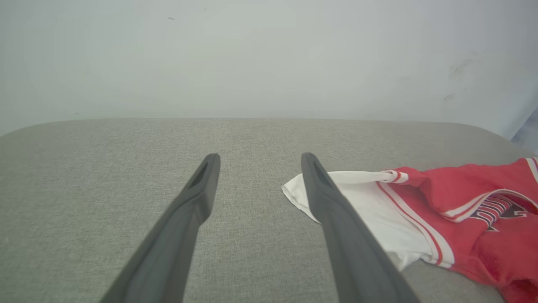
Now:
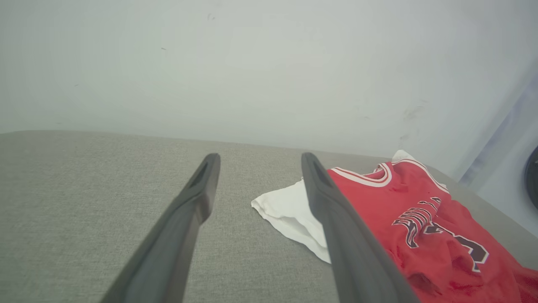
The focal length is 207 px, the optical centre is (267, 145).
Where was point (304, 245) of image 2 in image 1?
hidden
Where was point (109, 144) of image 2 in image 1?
[126, 129]
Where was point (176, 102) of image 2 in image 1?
[192, 79]
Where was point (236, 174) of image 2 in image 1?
[267, 152]
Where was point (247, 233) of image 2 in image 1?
[291, 222]
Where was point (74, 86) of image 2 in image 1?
[85, 73]
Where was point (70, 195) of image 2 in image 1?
[87, 190]
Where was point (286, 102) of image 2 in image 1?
[312, 66]
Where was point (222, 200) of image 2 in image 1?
[256, 184]
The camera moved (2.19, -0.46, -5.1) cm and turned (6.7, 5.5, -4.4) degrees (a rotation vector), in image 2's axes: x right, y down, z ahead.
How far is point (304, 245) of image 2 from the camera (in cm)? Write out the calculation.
Same point in image 1: hidden, so can't triangulate
Depth by eye ≈ 24.9 cm
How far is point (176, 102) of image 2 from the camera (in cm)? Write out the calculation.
Same point in image 1: (192, 79)
Lens distortion: small
Without the rotation = (192, 79) rotated by (-6.7, -5.5, 4.4) degrees = (176, 97)
Parallax in y = 97 − 102 = -5 px, too small to triangulate
Depth by eye ≈ 55.4 cm
